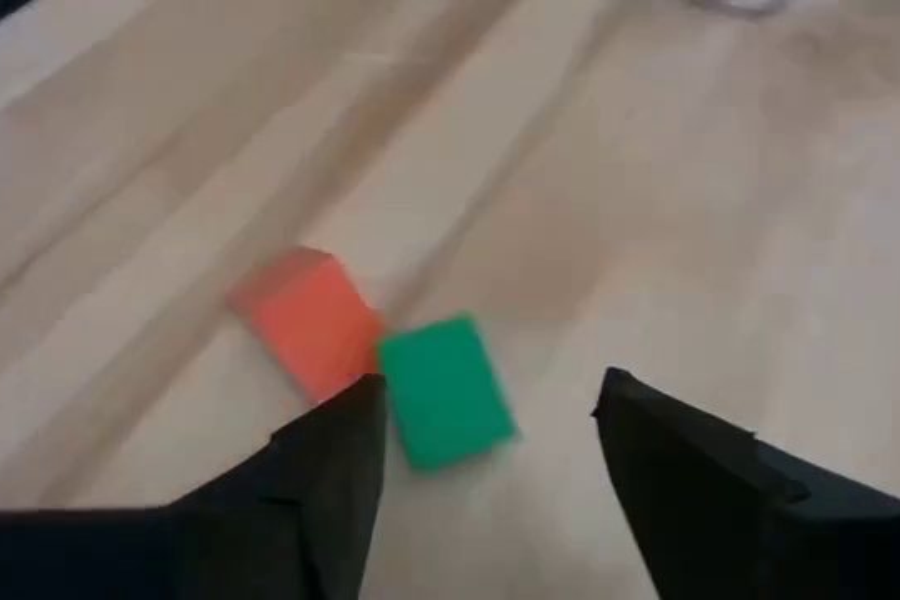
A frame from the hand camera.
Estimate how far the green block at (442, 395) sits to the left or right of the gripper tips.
Left by 1.1 cm
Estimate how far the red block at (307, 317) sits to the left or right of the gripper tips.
Left by 4.8 cm
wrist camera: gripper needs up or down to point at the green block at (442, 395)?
Down
